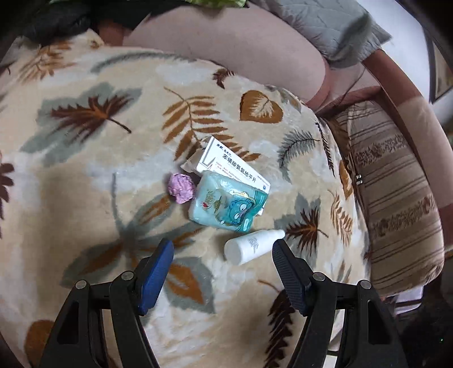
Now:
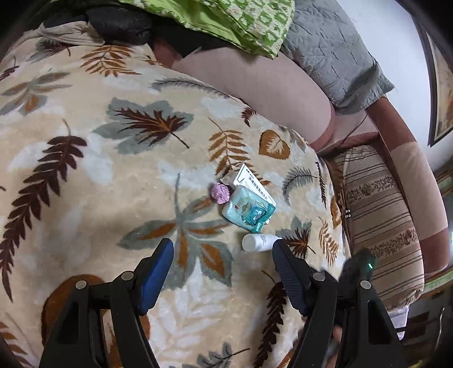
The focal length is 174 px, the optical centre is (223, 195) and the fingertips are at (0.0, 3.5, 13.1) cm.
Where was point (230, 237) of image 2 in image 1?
[206, 245]
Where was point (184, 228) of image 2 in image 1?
[135, 248]
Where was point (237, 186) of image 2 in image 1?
[203, 173]
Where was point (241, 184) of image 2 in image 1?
[211, 168]
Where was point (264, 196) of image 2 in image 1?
[251, 177]
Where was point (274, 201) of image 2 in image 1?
[267, 181]
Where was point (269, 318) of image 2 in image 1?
[272, 335]
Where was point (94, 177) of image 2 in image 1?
[25, 207]
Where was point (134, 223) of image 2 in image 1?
[69, 254]
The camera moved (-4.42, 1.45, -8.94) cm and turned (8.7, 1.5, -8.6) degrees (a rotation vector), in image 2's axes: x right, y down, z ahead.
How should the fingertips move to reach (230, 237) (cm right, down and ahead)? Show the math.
Same point in image 1: (206, 245)
Lens distortion: small
Corrected for the turn = (206, 245) rotated by (-8.7, -1.5, 8.6) degrees = (190, 272)
Shift in x = 190 - 230 = -40 px
Pixels from centre = 190 - 223 = -33 px
Depth = (focal length × move right - pixels from centre × move ahead) / shift = (174 × (-4.42) - (-33) × (-8.94)) / (-40) = (-769.08 - 295.02) / (-40) = -1064.1 / (-40) = 26.6 cm
Right of the camera = (x - centre x) × depth / focal length = (230 - 223) × 26.6 / 174 = 1.1 cm
Down from the camera = (y - centre y) × depth / focal length = (237 - 195) × 26.6 / 174 = 6.4 cm
From the fingertips = (right, down, depth) - fingertips = (1.1, 6.4, 26.6) - (0.0, 3.5, 13.1) = (1.1, 2.9, 13.5) cm
Between the fingers? no
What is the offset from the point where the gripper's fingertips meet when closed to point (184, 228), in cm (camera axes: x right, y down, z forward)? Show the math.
Same point in image 1: (135, 248)
Lens distortion: too large to triangulate
Depth ≈ 21.9 cm
Right of the camera ≈ -5.1 cm
Down from the camera ≈ 4.3 cm
From the fingertips = (right, down, depth) - fingertips = (-5.1, 4.3, 21.9) - (0.0, 3.5, 13.1) = (-5.1, 0.8, 8.8) cm
Between the fingers? no
